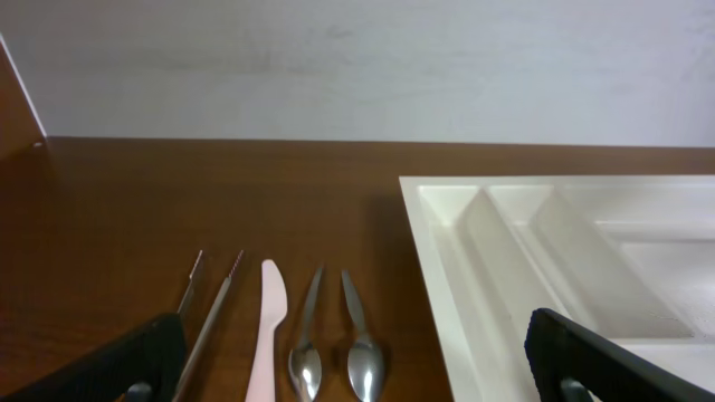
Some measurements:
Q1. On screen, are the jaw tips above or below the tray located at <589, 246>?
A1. below

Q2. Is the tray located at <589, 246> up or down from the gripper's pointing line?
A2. down

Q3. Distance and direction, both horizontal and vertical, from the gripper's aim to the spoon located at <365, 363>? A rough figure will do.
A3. right: 6 millimeters, down: 142 millimeters

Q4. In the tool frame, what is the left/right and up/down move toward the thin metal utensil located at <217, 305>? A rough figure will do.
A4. left: 122 millimeters, down: 146 millimeters

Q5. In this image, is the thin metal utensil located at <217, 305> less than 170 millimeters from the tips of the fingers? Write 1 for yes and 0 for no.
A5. 0

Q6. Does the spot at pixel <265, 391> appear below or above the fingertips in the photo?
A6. below

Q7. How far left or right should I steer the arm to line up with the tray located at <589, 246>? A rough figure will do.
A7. right: 220 millimeters

